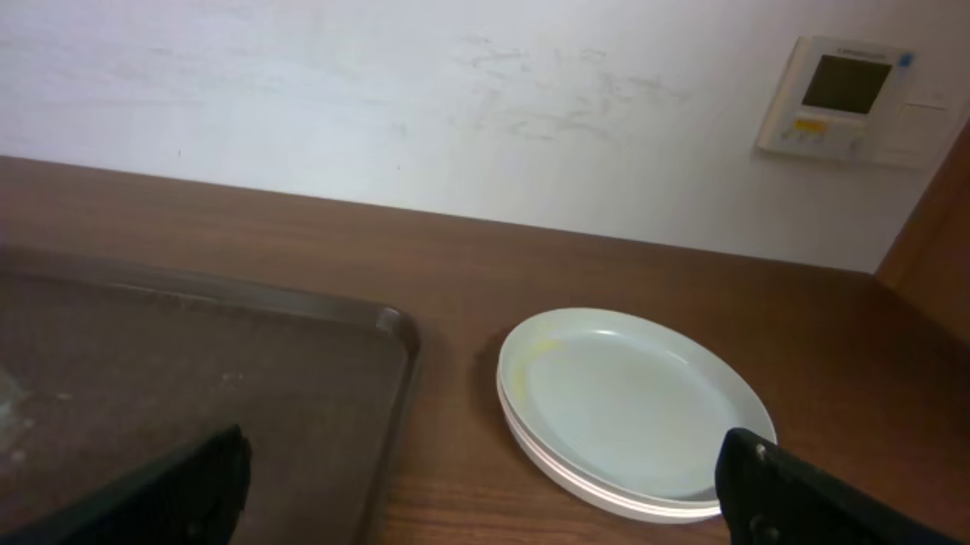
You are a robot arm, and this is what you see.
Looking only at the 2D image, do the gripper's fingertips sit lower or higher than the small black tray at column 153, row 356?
lower
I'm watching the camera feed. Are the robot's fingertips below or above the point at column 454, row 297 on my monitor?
below
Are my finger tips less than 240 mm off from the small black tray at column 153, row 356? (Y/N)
N
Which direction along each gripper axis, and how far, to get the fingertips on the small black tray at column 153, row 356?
225 mm to the left, then 121 mm down, then 205 mm forward
